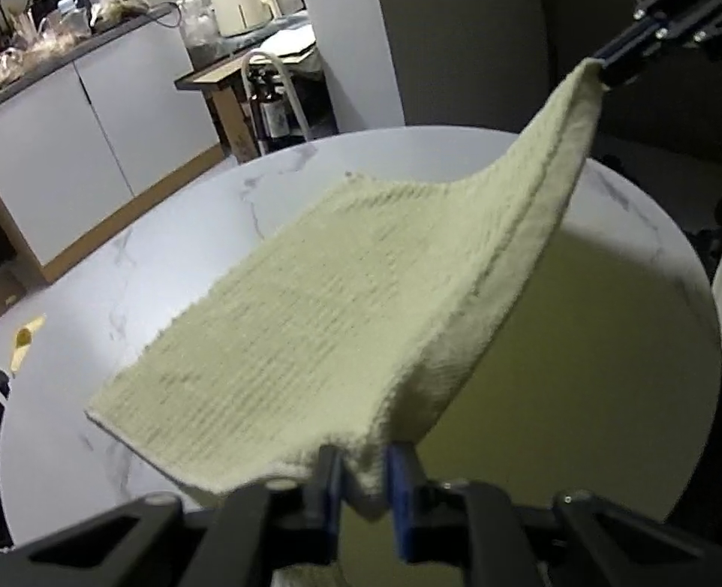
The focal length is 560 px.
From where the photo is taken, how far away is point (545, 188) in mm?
243

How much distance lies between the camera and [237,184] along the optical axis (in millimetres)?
594

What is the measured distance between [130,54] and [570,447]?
217.9 centimetres

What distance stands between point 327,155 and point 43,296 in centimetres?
183.5

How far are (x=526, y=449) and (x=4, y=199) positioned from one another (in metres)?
2.057

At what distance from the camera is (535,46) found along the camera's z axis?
181.2 centimetres

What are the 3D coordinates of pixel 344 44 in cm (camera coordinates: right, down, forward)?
(-4.3, -64.9, 133.9)

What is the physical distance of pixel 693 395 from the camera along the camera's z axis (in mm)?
267

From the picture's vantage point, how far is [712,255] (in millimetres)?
1236

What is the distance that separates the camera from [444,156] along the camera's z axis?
1.768ft

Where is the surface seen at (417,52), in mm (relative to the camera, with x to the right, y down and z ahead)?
(147, -631, 1349)

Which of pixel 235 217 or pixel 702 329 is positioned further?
pixel 235 217

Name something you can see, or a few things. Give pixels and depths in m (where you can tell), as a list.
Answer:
- pale yellow-green towel [361,317]
- round white marble table [188,242]: 0.519 m

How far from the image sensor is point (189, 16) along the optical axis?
6.934 feet

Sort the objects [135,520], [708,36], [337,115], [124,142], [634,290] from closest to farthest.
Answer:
1. [135,520]
2. [708,36]
3. [634,290]
4. [337,115]
5. [124,142]

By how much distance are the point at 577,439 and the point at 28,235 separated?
2.114 m

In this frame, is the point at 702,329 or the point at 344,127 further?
the point at 344,127

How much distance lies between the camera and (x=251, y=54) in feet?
4.640
